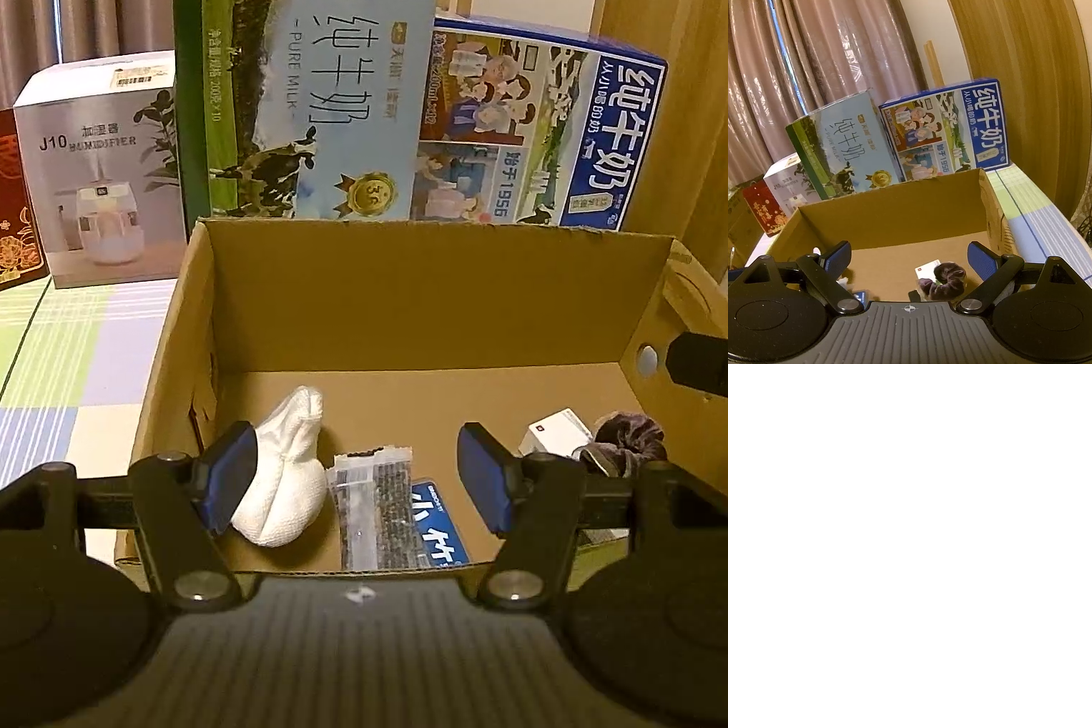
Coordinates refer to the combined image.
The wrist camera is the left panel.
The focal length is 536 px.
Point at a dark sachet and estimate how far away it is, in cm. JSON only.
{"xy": [373, 499], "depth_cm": 26.1}
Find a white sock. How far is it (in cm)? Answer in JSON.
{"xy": [279, 477], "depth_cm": 26.0}
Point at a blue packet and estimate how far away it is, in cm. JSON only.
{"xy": [435, 525], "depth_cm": 27.0}
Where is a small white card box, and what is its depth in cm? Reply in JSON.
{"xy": [560, 431], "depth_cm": 32.9}
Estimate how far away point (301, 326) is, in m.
0.36
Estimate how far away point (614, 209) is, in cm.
57.1
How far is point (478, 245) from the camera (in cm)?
33.3
